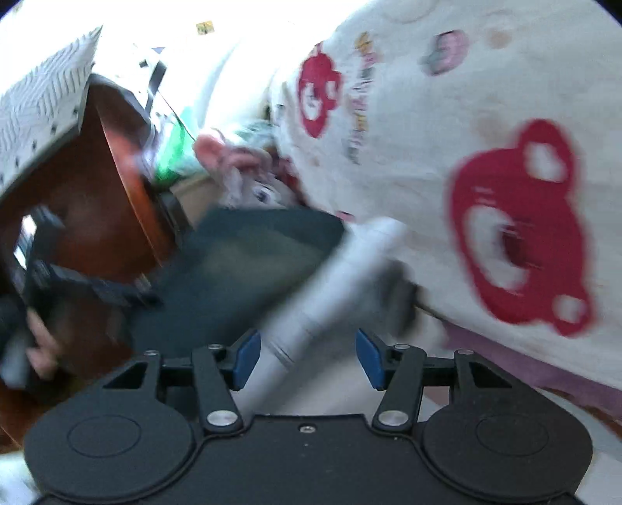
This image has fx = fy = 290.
The camera depth at the printed sheet at (486, 155) is 24.2 centimetres.
Of the spot at pixel (93, 221) and the spot at pixel (522, 113), the camera is farther from the spot at pixel (93, 221).
Comparing the spot at pixel (251, 168) with the spot at pixel (476, 93), the nearer to the camera is the spot at pixel (476, 93).
Looking at the spot at pixel (478, 193) and the spot at pixel (264, 323), the camera sits closer to the spot at pixel (264, 323).
